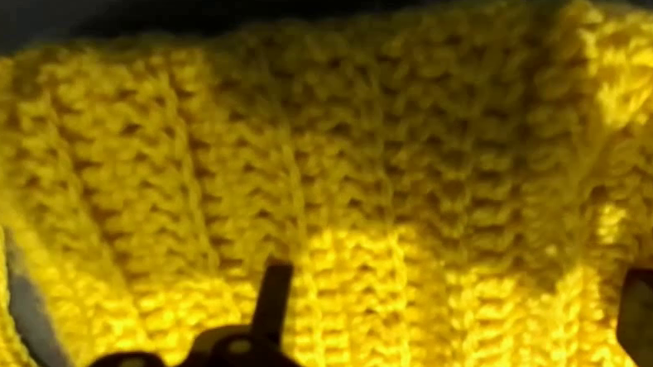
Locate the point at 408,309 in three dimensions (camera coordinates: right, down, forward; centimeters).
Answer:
(2.2, 3.4, 15.9)

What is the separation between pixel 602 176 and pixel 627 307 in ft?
0.125

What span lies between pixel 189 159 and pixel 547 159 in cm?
8.2

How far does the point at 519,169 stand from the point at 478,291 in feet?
0.110

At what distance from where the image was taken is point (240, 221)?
152 millimetres

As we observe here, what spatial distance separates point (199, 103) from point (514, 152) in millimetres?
72

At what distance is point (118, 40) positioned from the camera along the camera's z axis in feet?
0.478

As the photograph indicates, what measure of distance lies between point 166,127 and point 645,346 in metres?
0.126

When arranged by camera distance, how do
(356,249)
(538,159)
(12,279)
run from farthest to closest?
(12,279) → (356,249) → (538,159)

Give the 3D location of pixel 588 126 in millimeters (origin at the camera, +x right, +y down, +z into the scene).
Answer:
(56, -12, 129)

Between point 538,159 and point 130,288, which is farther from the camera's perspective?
point 130,288

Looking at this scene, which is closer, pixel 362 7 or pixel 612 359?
pixel 362 7

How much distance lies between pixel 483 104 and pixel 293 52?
44 millimetres

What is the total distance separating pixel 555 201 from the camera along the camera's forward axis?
139mm

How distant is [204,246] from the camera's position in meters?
0.155

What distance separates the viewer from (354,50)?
135mm

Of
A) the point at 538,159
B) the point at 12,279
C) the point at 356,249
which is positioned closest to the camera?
the point at 538,159

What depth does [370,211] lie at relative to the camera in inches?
5.85

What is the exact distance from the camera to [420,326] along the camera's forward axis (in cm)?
16.2

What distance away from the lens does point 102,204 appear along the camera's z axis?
0.150 m

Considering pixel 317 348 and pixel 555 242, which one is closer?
pixel 555 242

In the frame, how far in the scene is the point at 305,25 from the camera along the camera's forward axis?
0.141 m

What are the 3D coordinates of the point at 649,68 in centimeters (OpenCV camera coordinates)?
(6.8, -2.4, 12.7)
